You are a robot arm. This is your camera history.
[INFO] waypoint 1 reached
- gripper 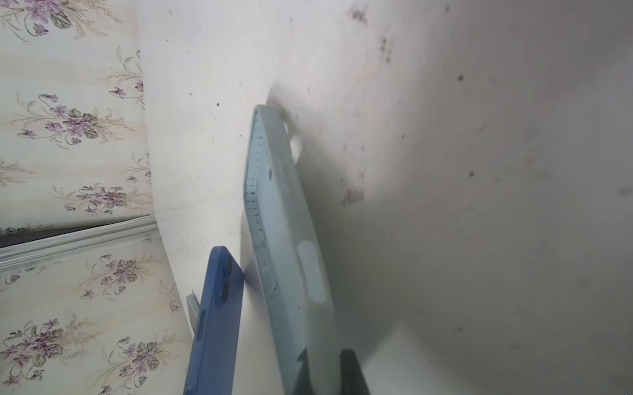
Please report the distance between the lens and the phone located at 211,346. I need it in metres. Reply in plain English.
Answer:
The phone located at 211,346 sits 0.187m from the camera.
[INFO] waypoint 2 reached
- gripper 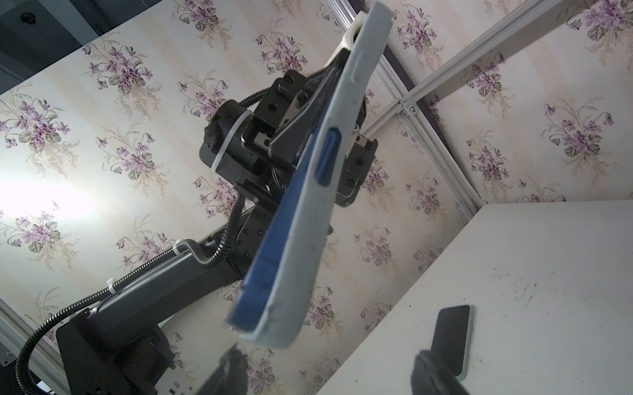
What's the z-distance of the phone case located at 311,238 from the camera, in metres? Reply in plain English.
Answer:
Along the camera's viewing axis, the phone case located at 311,238 is 0.081m out.
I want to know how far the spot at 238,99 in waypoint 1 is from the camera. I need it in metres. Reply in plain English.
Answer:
The camera sees the spot at 238,99 in waypoint 1 at a depth of 0.194m.
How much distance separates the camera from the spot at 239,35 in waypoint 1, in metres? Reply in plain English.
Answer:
The camera depth at the spot at 239,35 in waypoint 1 is 0.176m.
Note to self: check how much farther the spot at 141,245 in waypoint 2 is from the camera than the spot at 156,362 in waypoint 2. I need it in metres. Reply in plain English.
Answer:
How much farther the spot at 141,245 in waypoint 2 is than the spot at 156,362 in waypoint 2 from the camera: 0.316m.
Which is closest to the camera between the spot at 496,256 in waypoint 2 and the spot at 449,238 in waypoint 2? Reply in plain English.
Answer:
Out of the spot at 496,256 in waypoint 2 and the spot at 449,238 in waypoint 2, closest to the camera is the spot at 496,256 in waypoint 2.
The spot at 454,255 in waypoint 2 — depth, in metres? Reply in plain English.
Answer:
In camera coordinates, the spot at 454,255 in waypoint 2 has a depth of 0.734m.
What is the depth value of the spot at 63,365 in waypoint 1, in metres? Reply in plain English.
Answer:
Relative to the camera, the spot at 63,365 in waypoint 1 sits at a depth of 0.625m.
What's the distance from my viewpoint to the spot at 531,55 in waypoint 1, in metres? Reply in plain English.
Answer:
From where the picture was taken, the spot at 531,55 in waypoint 1 is about 0.062m away.
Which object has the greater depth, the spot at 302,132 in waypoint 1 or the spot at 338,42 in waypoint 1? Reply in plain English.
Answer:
Between the spot at 302,132 in waypoint 1 and the spot at 338,42 in waypoint 1, the greater distance from the camera belongs to the spot at 302,132 in waypoint 1.
